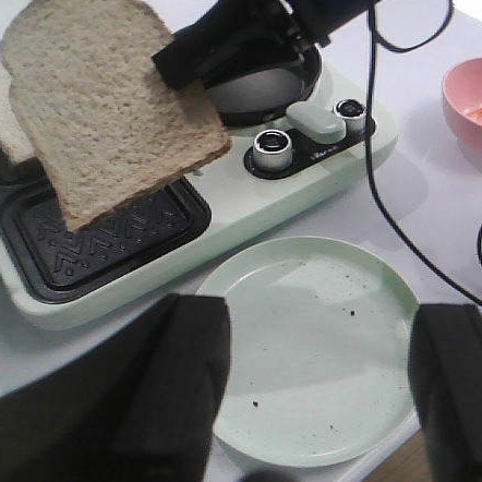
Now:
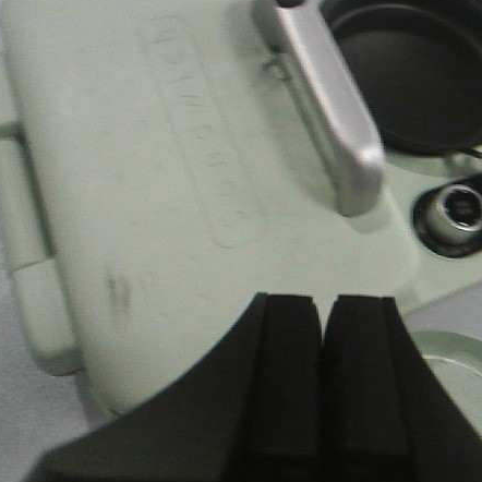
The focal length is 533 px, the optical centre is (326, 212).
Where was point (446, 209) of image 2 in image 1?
[259, 145]
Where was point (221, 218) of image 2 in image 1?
hidden
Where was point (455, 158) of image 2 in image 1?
[274, 122]
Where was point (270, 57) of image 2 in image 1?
hidden
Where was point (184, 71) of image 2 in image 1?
hidden
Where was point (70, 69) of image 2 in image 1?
out of view
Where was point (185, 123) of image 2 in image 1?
hidden
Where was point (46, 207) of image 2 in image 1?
out of view
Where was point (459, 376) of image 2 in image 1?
[316, 271]
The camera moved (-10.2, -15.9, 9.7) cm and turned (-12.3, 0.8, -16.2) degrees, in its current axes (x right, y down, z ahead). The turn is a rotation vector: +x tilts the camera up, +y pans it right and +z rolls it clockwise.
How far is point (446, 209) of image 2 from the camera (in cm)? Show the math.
Same point in image 1: (259, 145)
Lens distortion: small
Without the rotation = (259, 145) rotated by (12.3, -0.8, 16.2) degrees = (287, 6)
Parallax in y = 6 - 209 = -203 px
Pixels from centre = 6 - 212 = -206 px
Depth = (focal length * move down - pixels from centre * move ahead) / parallax = (533 * (-15.9) - (-206) * 9.7) / (-203) = (-8474.7 - (-1998.2)) / (-203) = -6476.5 / (-203) = 31.9 cm
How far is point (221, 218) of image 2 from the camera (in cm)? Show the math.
Same point in image 1: hidden, so can't triangulate
Depth ~ 26.3 cm
